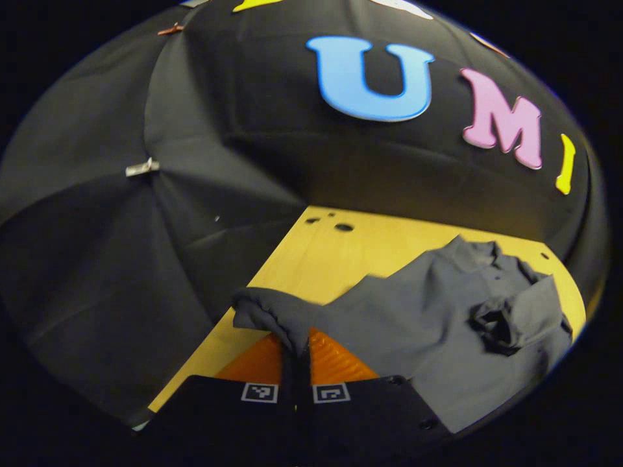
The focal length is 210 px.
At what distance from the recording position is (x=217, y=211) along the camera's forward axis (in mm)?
623

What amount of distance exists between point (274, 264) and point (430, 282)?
31.2 cm

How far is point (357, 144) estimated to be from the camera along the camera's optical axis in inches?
20.13

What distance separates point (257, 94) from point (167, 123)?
0.282 m

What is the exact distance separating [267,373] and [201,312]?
71.1cm

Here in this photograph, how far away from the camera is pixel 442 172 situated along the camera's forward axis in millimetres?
496

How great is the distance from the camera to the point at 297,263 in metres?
0.413

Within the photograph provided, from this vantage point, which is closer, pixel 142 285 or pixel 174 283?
pixel 142 285

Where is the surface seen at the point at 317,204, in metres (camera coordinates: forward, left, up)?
(0.699, -0.019, 0.111)

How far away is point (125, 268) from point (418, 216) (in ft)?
2.997

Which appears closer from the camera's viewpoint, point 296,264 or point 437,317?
point 437,317

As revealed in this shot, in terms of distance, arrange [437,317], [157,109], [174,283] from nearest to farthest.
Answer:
[437,317]
[157,109]
[174,283]

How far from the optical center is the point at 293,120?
0.490 meters

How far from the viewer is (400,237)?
1.716 feet

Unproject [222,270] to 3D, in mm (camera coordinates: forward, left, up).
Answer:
(672, 313, -146)

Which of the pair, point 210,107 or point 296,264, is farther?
point 210,107

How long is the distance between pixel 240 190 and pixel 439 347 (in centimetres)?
67.3

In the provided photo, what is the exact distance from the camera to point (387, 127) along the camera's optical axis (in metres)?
0.455

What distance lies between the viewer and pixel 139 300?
0.421 m

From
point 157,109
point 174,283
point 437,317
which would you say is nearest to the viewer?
point 437,317

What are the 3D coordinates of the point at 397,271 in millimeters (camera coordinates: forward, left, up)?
(389, -175, -86)

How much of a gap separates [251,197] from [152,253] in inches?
14.91

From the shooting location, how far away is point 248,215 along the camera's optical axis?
674 mm
